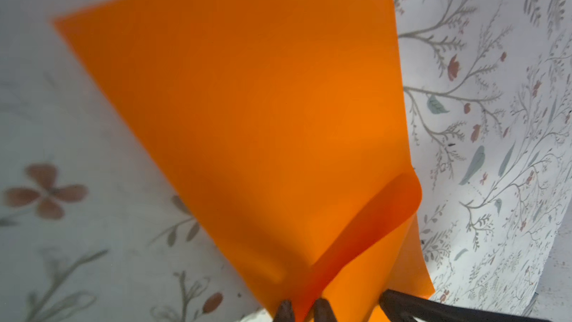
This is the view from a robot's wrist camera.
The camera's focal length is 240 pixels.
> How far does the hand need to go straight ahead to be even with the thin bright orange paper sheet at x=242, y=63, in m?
0.014 m
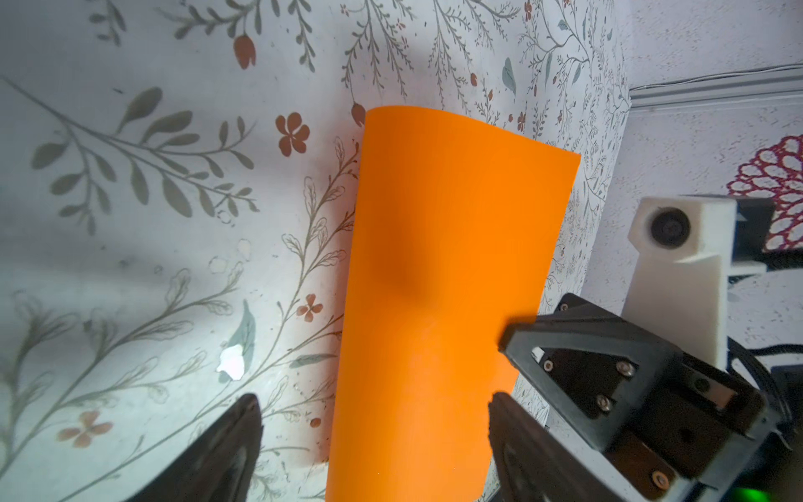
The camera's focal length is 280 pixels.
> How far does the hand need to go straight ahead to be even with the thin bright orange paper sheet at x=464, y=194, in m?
0.054 m
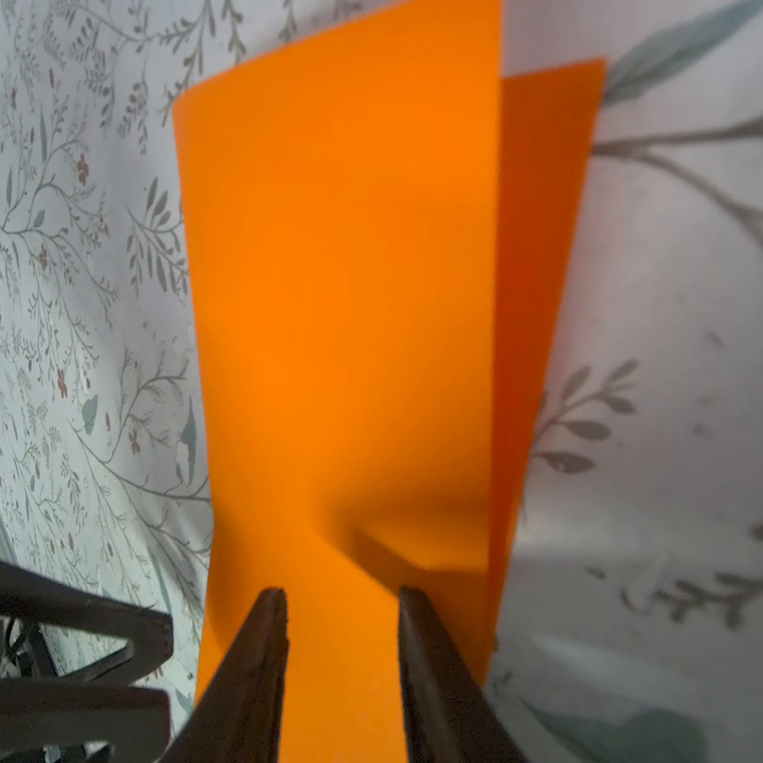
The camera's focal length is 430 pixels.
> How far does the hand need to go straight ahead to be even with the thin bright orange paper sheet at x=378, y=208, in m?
0.029 m
